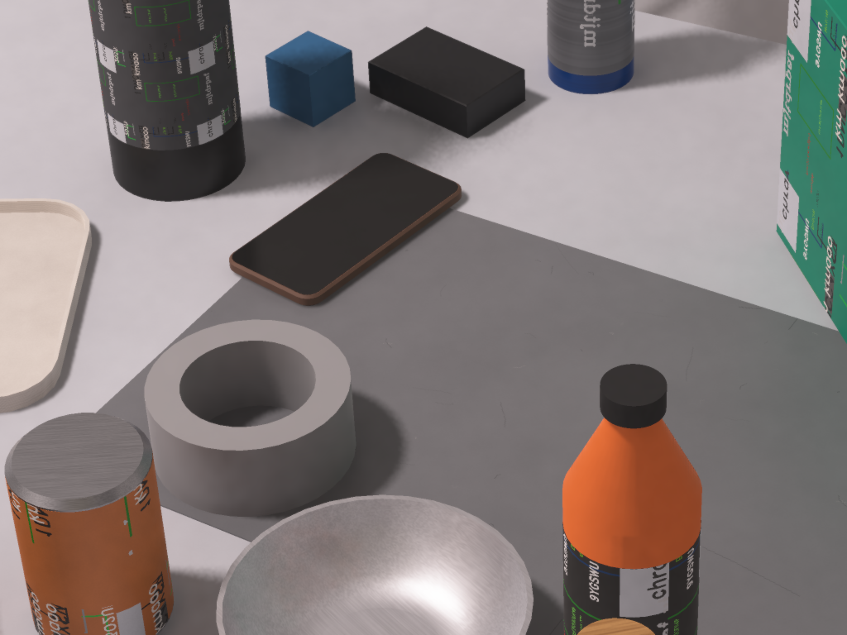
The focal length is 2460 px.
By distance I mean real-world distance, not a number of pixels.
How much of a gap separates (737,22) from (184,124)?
66.21 inches

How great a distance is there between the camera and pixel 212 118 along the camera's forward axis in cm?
156.7

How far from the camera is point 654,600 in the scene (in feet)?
3.736

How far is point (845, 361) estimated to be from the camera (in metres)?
1.431

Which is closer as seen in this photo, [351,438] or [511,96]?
[351,438]

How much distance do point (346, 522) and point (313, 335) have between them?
0.467 feet

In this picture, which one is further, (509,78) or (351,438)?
(509,78)

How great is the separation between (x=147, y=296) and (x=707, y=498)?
1.258ft

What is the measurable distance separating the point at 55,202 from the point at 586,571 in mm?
571

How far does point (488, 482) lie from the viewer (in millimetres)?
1361

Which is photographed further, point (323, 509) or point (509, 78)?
point (509, 78)

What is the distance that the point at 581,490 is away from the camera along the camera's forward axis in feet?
3.683

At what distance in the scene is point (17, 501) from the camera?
1213 mm

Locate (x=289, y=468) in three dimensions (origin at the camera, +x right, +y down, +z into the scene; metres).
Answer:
(-0.073, 0.082, 1.333)

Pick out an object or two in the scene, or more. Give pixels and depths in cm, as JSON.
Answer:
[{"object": "phone", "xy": [345, 228], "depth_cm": 154.4}, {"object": "can", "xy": [90, 527], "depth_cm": 120.8}]

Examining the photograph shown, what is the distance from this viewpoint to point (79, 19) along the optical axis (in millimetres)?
1781

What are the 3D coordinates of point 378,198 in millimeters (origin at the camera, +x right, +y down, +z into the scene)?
(-29, -76, 1569)

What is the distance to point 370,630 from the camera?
126.8 centimetres
